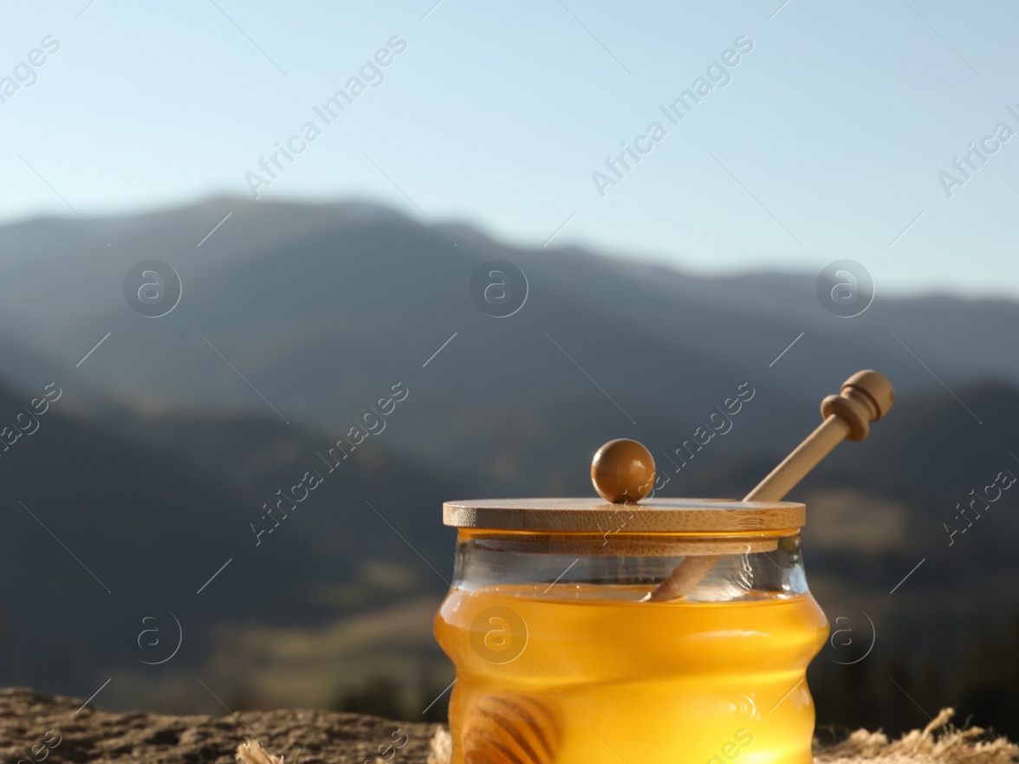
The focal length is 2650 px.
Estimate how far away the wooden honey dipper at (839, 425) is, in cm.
68.1
